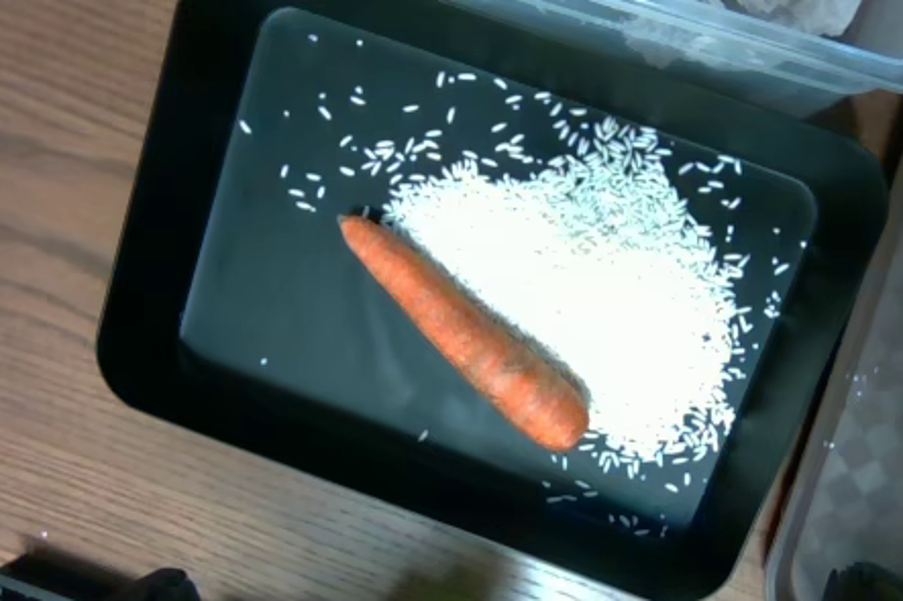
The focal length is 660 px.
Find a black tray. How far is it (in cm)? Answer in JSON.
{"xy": [184, 339], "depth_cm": 30.4}
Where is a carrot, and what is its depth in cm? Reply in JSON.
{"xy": [533, 396], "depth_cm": 26.7}
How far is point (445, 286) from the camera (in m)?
0.28
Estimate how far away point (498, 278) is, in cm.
28.5
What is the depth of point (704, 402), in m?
0.28
